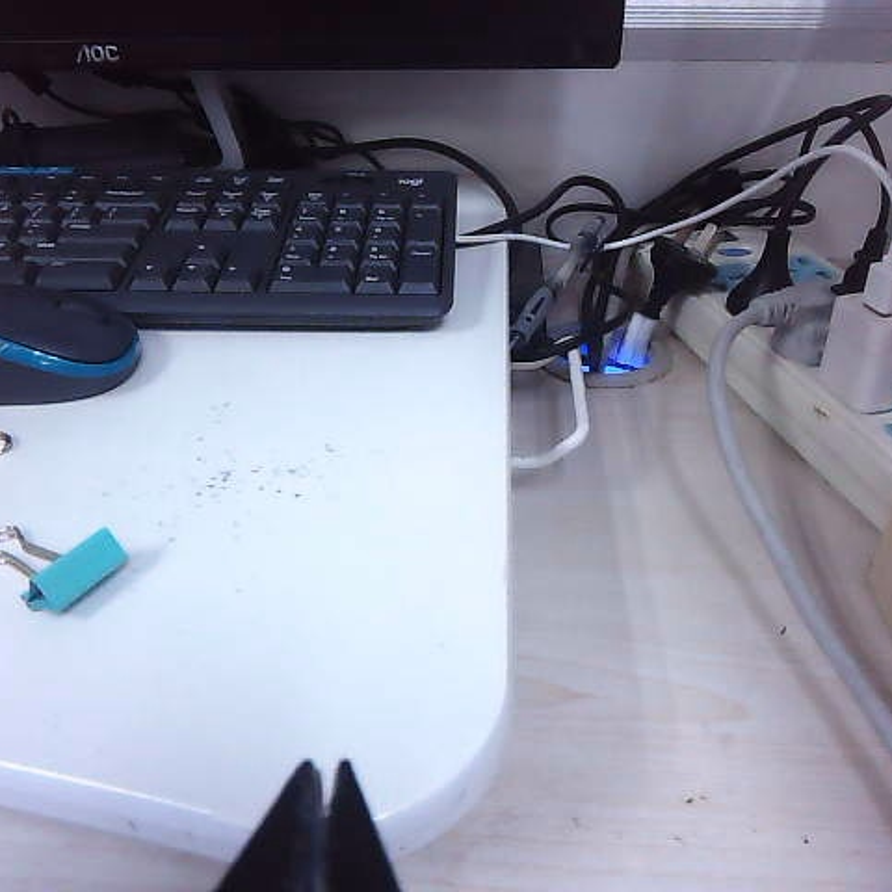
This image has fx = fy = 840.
In this image, the mouse at (0, 348) sits on the gripper's left.
From the end effector fingertips to the power strip at (824, 426) it is 33.8 centimetres.
The fingertips would draw level with the teal clip at (71, 569) after a forward move of 11.8 centimetres.
Along where the gripper points, the separation between its tips and the mouse at (0, 348) is 22.2 centimetres.
